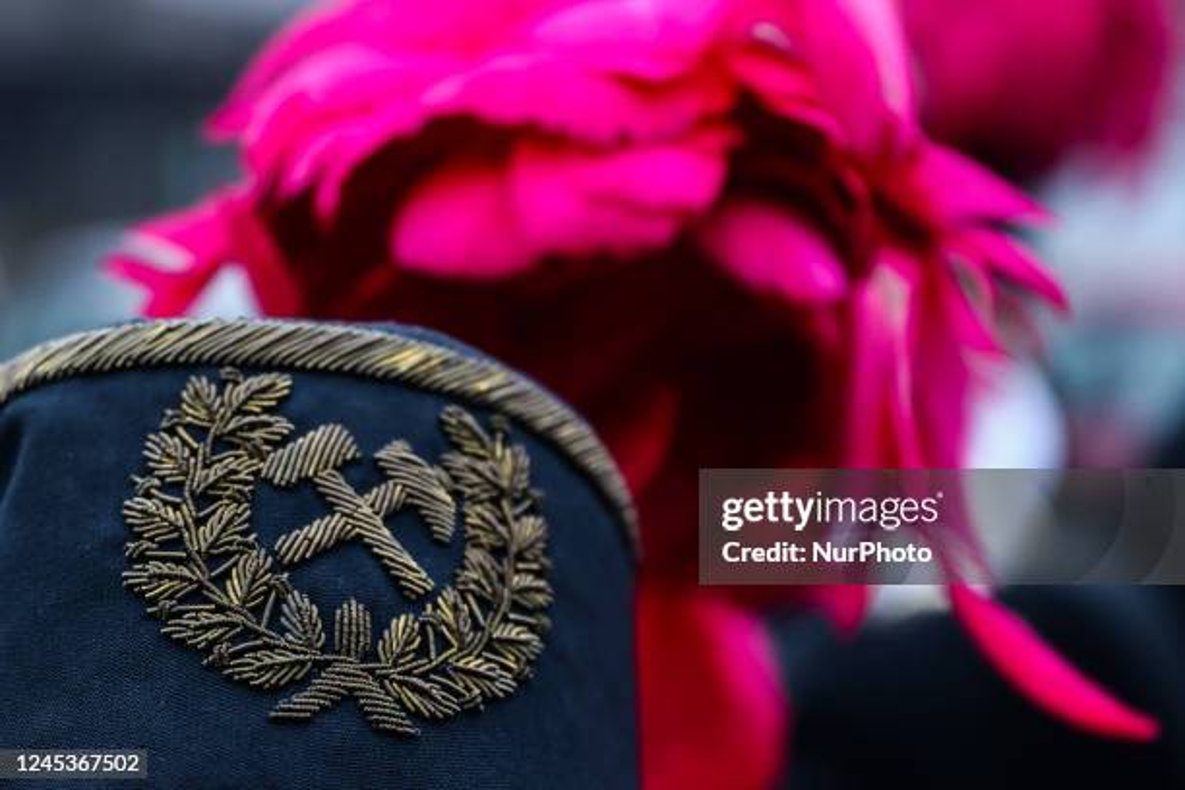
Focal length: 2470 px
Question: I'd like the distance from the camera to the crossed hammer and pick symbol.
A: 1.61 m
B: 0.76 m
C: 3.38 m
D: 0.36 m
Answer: D

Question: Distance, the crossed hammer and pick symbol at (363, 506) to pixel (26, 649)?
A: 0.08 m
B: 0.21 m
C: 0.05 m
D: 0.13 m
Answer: C

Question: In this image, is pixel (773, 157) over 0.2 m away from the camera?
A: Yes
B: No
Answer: A

